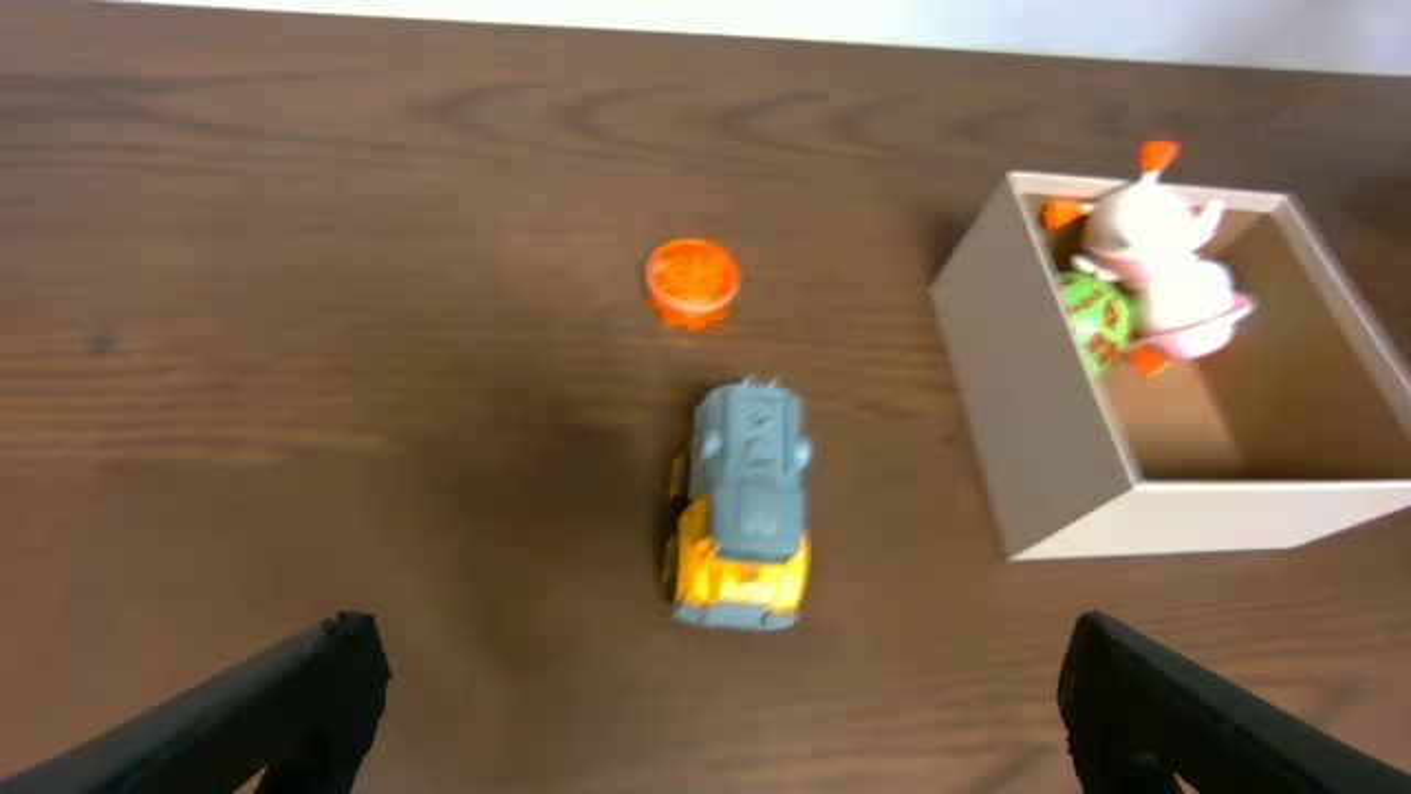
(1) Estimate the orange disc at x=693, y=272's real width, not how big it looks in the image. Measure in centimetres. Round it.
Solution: 5
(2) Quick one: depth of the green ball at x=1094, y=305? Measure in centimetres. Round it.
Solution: 40
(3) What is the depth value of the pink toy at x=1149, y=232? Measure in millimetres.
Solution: 369
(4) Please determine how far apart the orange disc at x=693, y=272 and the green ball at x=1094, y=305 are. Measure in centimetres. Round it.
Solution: 23
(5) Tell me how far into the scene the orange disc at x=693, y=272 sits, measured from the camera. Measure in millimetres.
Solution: 417
